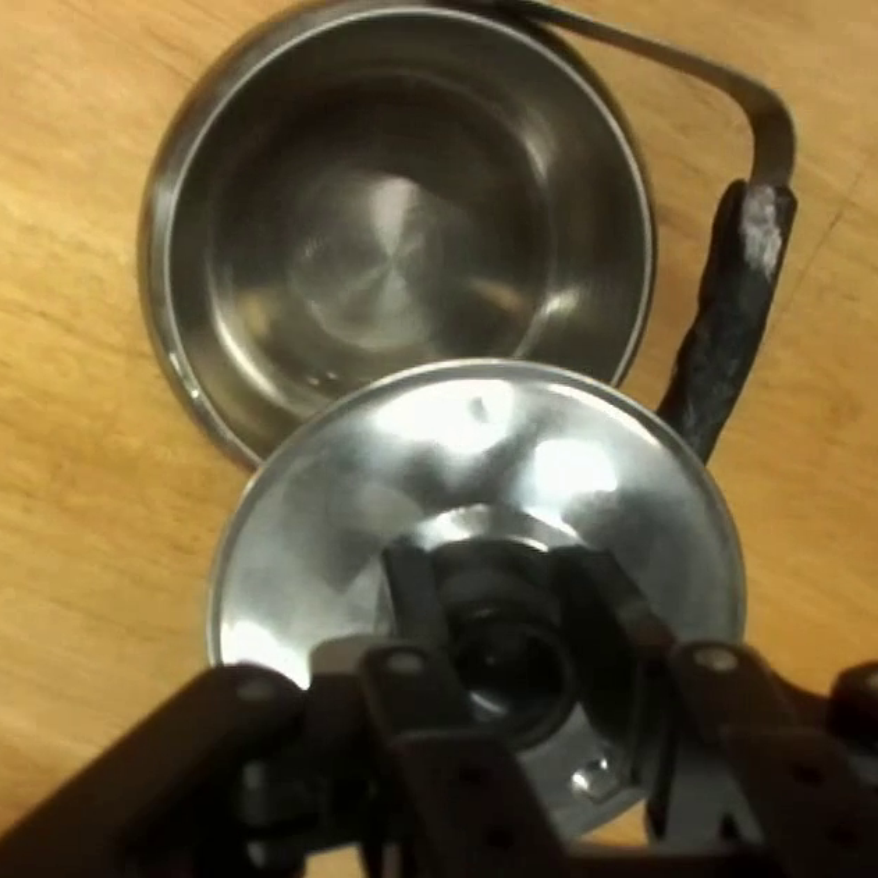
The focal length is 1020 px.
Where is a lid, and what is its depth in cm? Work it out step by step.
Pixel: (326, 529)
Opposite edges: (222, 538), (717, 488)
Size in pixels = √((717 − 222)² + (538 − 488)²) = 498 px
Real size ≈ 8.8 cm
Distance = focal length × real size / size in pixels = 1020 × 8.8 / 498 = 18.0 cm
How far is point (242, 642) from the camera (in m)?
0.189
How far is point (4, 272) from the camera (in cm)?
27.1
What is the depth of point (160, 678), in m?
0.309
